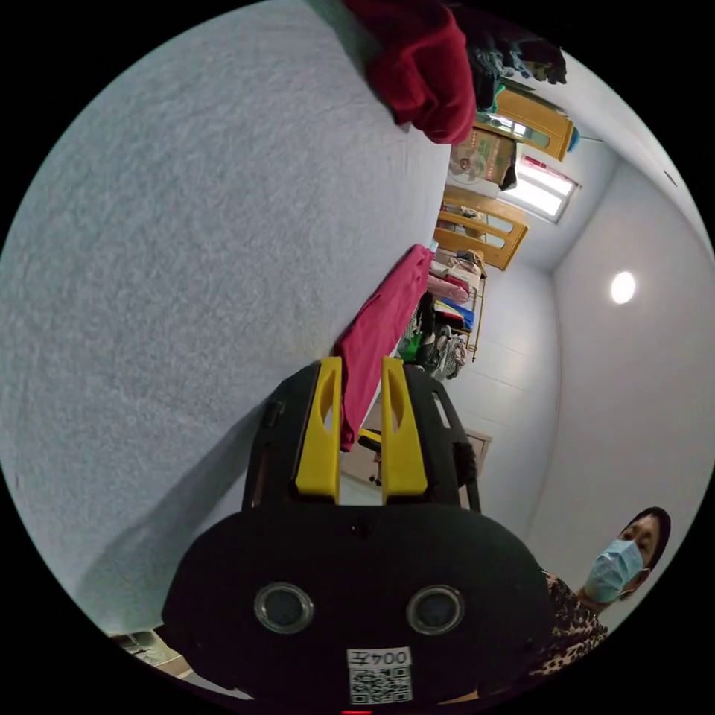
Now determine: the surface at 494,296 or the surface at 209,424, which is farther from the camera? Answer in a sentence.

The surface at 494,296 is further away.

Which of the surface at 516,308 and the surface at 494,432 is at the greater distance from the camera? Answer in a sentence.

It would be the surface at 516,308.

is the surface at 291,316 more distant from the lens than the surface at 216,313
Answer yes or no.

Yes.

